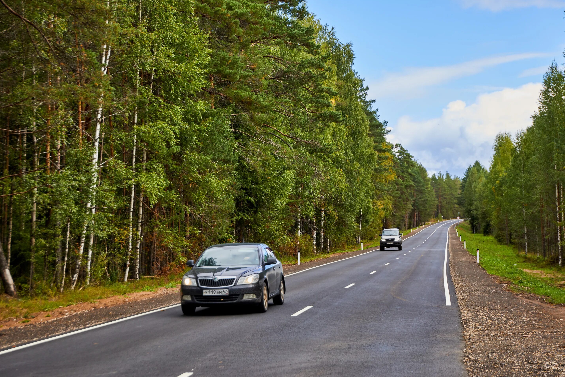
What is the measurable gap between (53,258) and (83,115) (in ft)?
17.1

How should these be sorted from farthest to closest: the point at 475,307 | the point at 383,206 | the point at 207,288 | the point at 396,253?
the point at 383,206 > the point at 396,253 > the point at 475,307 > the point at 207,288

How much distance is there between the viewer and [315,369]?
239 inches

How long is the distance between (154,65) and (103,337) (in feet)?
38.9

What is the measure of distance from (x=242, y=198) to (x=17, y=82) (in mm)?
15520

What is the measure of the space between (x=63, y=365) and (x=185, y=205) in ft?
49.3

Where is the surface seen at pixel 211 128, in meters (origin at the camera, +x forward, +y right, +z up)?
(22.04, -3.24, 2.72)

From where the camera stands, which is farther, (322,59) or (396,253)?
(396,253)

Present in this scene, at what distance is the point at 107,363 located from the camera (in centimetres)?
645

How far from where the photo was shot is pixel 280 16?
1257 inches

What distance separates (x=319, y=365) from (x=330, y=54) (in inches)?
1096

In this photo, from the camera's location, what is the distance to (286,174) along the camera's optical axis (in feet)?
89.9

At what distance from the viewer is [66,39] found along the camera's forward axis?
536 inches

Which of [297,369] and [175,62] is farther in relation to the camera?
[175,62]

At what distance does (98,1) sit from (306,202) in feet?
75.3

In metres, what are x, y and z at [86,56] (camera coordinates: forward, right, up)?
(13.43, -5.40, 3.64)

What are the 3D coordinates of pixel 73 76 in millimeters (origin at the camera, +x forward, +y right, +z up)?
(12748, -5473, 2947)

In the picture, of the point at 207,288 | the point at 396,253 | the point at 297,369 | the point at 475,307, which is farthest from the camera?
the point at 396,253

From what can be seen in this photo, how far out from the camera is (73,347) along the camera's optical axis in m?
7.64

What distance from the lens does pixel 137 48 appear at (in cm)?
1737

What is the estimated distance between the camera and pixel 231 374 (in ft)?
19.0

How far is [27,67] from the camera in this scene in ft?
42.7

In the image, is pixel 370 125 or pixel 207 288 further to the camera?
pixel 370 125
